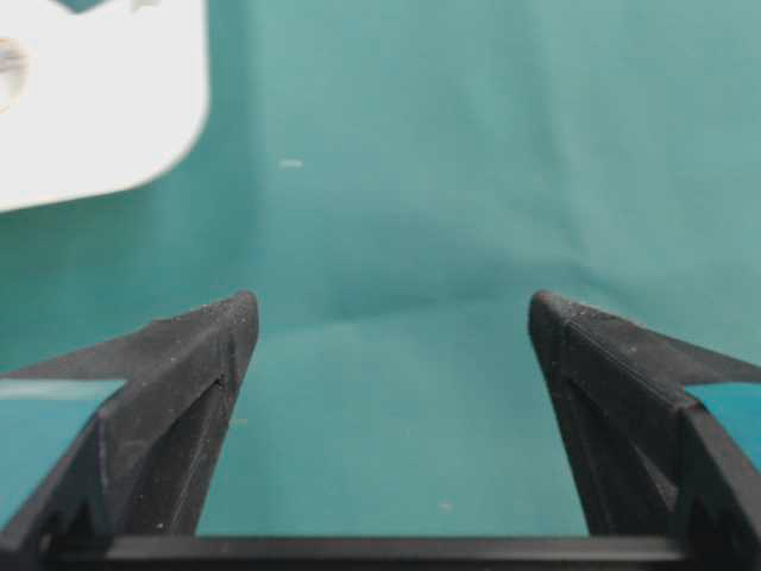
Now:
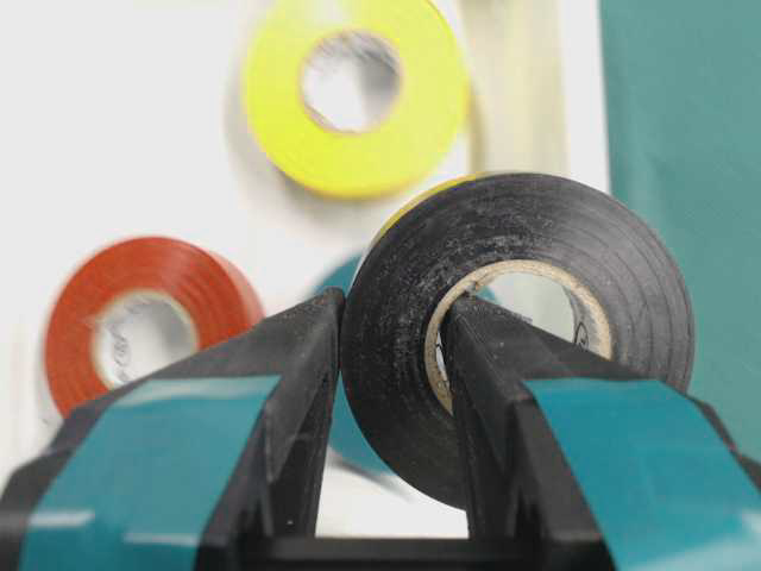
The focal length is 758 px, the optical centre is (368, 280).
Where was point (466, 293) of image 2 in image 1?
moved
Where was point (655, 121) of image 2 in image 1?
out of view
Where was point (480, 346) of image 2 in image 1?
on the gripper
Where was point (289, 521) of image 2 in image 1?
on the gripper
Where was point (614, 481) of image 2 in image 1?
on the gripper
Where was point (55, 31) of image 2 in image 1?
out of view
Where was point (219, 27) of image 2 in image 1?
out of view
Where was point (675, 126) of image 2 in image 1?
out of view
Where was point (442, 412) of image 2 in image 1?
out of view
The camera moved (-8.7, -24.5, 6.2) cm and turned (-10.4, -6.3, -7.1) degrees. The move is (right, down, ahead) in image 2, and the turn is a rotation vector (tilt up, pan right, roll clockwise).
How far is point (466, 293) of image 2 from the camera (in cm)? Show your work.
Match in image 1: it moved, so can't triangulate
Estimated depth ≈ 14.0 cm
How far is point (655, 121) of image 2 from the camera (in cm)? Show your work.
Match in image 1: out of view, so can't triangulate
Estimated depth ≈ 25.0 cm
